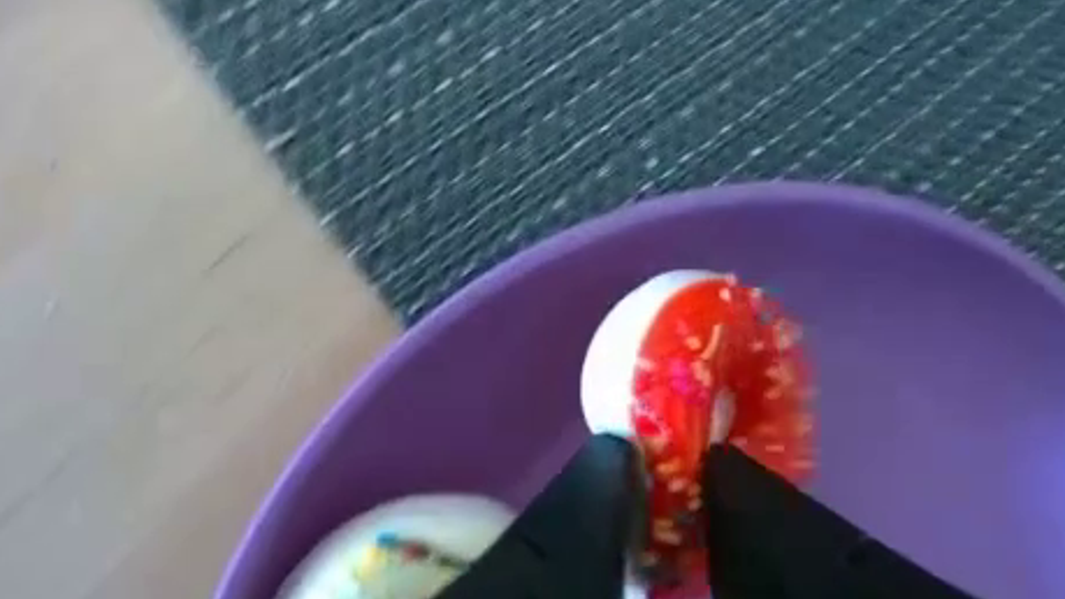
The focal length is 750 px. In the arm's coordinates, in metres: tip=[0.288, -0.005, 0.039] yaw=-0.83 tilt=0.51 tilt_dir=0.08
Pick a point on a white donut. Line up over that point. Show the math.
White donut: pixel (395, 567)
Where the gripper would land: (579, 445)
Error right in the picture ≈ -0.038 m
Error up in the picture ≈ -0.014 m
Picture right, in the arm's axes = (cos(yaw), sin(yaw)) = (cos(-0.83), sin(-0.83)) = (0.675, -0.738)
Picture up, in the arm's axes = (-sin(yaw), cos(yaw)) = (0.738, 0.675)
Move = error right * picture right + error up * picture up = -0.038 * (0.675, -0.738) + (-0.014) * (0.738, 0.675) = (-0.036, 0.019) m
New position = tip + move = (0.288, -0.005) + (-0.036, 0.019) = (0.252, 0.014) m
Distance to move = sqrt((-0.036)^2 + 0.019^2) = 0.041 m
Lined up before moving (within 0.02 m)? 0.041 >= 0.02, so no
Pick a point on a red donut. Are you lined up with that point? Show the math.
Red donut: pixel (704, 409)
Where the gripper would land: (579, 445)
Error right in the picture ≈ 0.002 m
Error up in the picture ≈ 0.009 m
Picture right, in the arm's axes = (cos(yaw), sin(yaw)) = (cos(-0.83), sin(-0.83)) = (0.675, -0.738)
Picture up, in the arm's axes = (-sin(yaw), cos(yaw)) = (0.738, 0.675)
Move = error right * picture right + error up * picture up = 0.002 * (0.675, -0.738) + 0.009 * (0.738, 0.675) = (0.008, 0.005) m
New position = tip + move = (0.288, -0.005) + (0.008, 0.005) = (0.296, 0.000) m
Distance to move = sqrt(0.008^2 + 0.005^2) = 0.009 m
Lined up (within 0.02 m)? 0.009 < 0.02, so yes
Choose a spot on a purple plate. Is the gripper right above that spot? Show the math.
Purple plate: pixel (1017, 419)
Where the gripper would land: (579, 445)
Error right in the picture ≈ 0.097 m
Error up in the picture ≈ 0.004 m
Picture right, in the arm's axes = (cos(yaw), sin(yaw)) = (cos(-0.83), sin(-0.83)) = (0.675, -0.738)
Picture up, in the arm's axes = (-sin(yaw), cos(yaw)) = (0.738, 0.675)
Move = error right * picture right + error up * picture up = 0.097 * (0.675, -0.738) + 0.004 * (0.738, 0.675) = (0.068, -0.069) m
New position = tip + move = (0.288, -0.005) + (0.068, -0.069) = (0.356, -0.074) m
Distance to move = sqrt(0.068^2 + (-0.069)^2) = 0.097 m
Lined up (within 0.02 m)? 0.097 >= 0.02, so no
